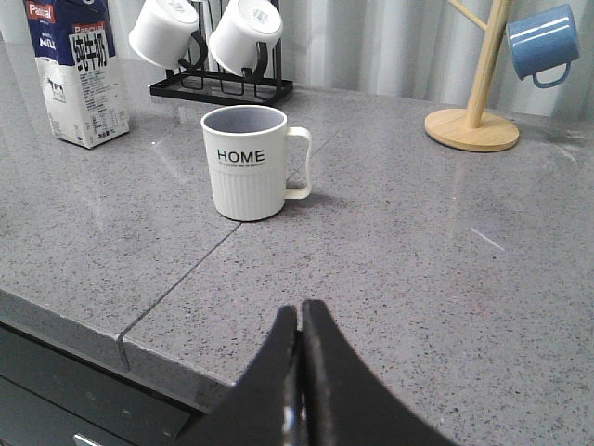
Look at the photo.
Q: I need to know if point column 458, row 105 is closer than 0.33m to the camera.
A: No
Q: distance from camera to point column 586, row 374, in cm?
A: 31
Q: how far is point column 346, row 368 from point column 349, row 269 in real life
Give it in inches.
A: 13
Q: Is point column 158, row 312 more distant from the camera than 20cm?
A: Yes
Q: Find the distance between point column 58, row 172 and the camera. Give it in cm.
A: 56
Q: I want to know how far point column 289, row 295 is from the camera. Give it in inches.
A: 15
